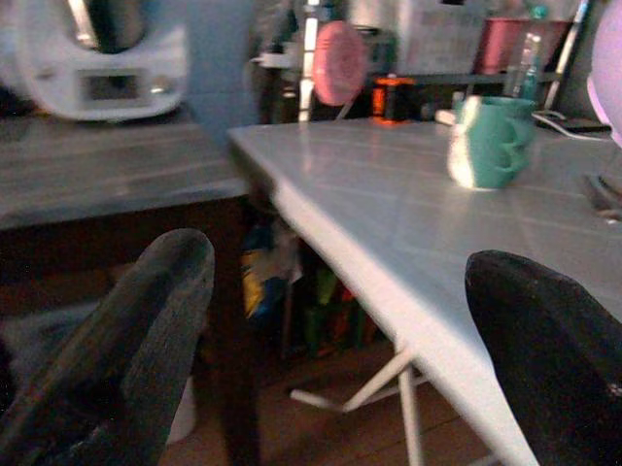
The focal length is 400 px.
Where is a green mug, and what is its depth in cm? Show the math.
Position in the image: (492, 142)
Opposite edges: (451, 140), (529, 146)
Size in the image = √((529 - 451)² + (146 - 140)²) = 78 px
Physical size ≈ 7.7 cm
Depth = focal length × physical size / size in the image = 400 × 7.7 / 78 = 39.5 cm
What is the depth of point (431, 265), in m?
0.305
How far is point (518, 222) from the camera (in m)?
0.373
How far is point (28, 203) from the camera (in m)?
0.423
